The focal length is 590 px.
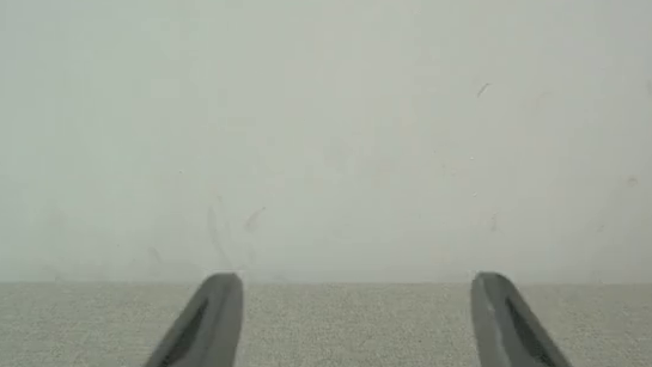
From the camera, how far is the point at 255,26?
0.484 meters

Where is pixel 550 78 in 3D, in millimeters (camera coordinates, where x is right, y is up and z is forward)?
(192, 90, 493)

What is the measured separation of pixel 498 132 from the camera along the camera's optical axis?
20.22 inches

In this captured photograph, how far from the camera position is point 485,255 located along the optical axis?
0.563 metres

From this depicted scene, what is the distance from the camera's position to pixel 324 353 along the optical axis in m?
0.345

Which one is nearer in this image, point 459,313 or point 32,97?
point 459,313

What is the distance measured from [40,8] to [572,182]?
473 mm

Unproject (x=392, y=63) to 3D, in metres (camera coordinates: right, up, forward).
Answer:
(0.056, 0.099, 0.493)

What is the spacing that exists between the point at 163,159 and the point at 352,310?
9.21 inches

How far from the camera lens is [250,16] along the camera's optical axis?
0.481 m

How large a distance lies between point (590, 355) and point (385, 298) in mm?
142

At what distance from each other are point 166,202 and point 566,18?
38.0cm

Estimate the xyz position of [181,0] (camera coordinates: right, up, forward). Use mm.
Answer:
(-112, 142, 478)

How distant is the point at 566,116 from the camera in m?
0.507

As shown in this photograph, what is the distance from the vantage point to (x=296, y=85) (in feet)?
1.647

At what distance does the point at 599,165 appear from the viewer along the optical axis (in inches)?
20.61

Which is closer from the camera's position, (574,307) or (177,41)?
(574,307)

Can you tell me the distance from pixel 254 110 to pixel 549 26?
25.6 centimetres

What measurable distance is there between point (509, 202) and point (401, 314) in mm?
205

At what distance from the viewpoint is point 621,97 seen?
1.634ft
